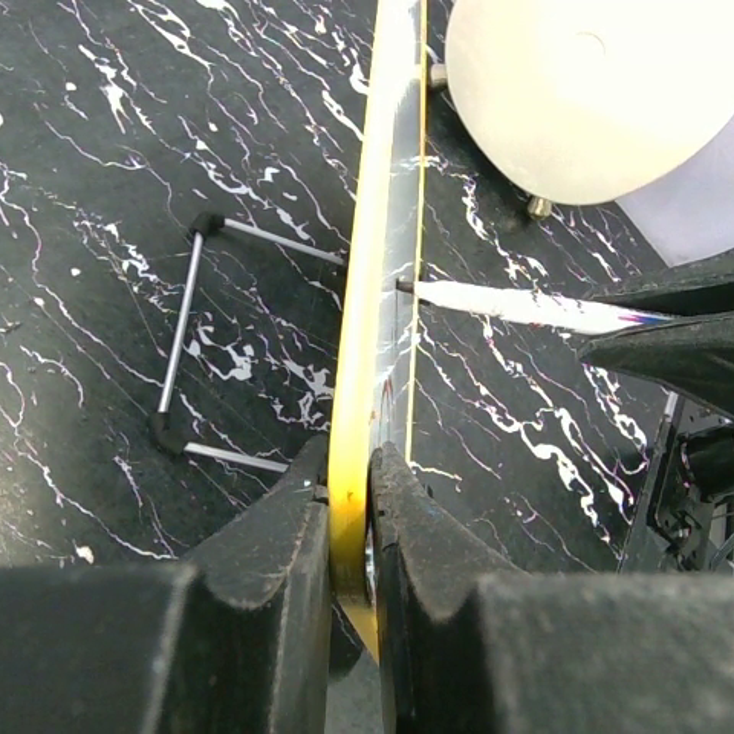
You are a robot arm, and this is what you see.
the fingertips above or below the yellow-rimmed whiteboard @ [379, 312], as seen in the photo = below
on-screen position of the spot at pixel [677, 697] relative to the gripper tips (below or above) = below
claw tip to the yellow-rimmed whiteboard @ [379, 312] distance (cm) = 3.5
